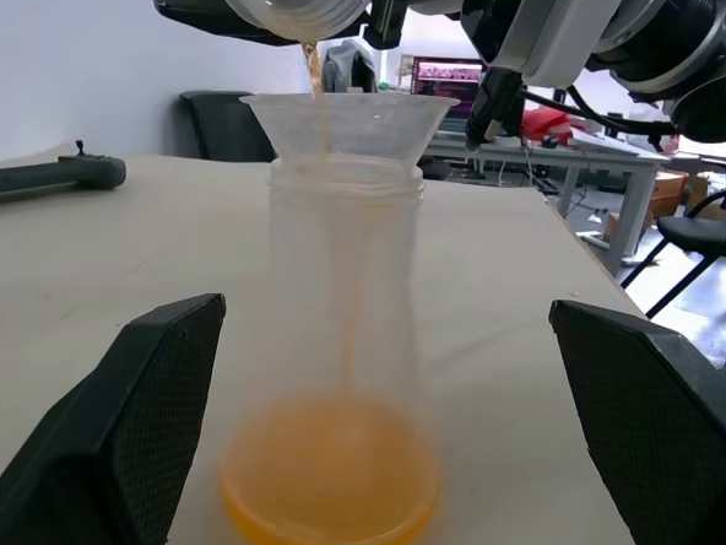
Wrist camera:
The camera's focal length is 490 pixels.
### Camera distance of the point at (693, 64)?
Around 26.9 centimetres.

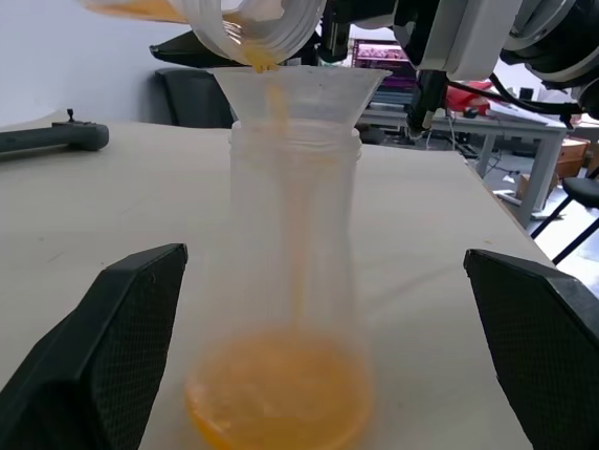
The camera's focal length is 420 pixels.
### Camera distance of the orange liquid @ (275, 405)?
Around 19.3 centimetres.

